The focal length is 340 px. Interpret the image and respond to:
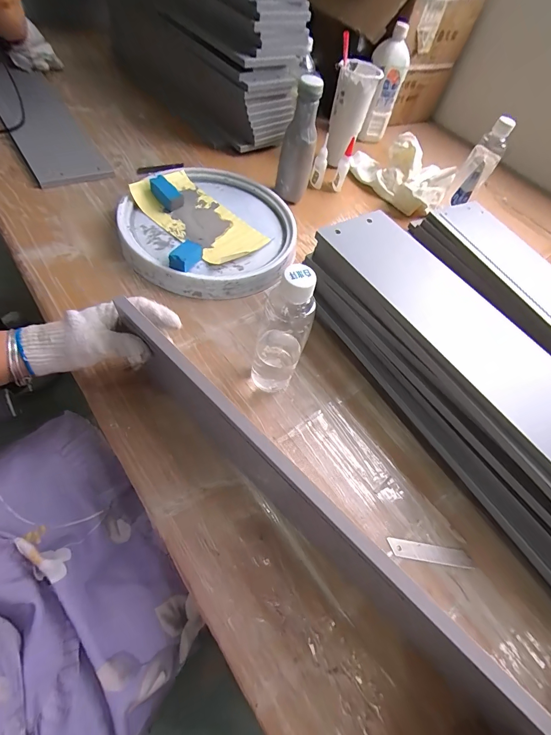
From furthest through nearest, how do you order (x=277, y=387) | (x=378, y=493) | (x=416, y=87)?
(x=416, y=87), (x=277, y=387), (x=378, y=493)

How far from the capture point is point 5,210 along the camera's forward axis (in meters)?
0.550

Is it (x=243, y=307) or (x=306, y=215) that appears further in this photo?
(x=306, y=215)

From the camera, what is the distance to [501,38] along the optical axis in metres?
0.941

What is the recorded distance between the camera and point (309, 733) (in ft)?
0.960

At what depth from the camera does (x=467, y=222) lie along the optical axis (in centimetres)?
63.0

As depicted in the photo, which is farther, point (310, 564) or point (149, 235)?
point (149, 235)

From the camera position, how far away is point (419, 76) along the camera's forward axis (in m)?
0.895

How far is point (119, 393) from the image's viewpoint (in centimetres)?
41.6

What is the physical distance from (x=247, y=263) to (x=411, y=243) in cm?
26.0

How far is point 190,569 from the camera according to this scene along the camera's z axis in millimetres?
347

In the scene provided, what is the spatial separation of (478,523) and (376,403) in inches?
7.51

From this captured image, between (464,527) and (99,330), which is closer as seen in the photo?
(99,330)

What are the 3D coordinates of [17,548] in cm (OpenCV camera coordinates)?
(-27.5, 19.3, 36.1)

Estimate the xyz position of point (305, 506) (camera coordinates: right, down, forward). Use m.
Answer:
(0.034, 0.158, 0.383)

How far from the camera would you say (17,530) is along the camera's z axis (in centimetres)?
39.0

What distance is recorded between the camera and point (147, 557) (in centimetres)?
41.8

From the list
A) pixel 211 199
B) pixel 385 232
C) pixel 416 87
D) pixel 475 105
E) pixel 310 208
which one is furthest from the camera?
pixel 475 105

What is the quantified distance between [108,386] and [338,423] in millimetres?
299

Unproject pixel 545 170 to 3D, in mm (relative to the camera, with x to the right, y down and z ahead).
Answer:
(894, -653, 1117)

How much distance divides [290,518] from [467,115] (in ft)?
4.413

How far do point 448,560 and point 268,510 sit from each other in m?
0.213

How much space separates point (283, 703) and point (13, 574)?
0.996 feet
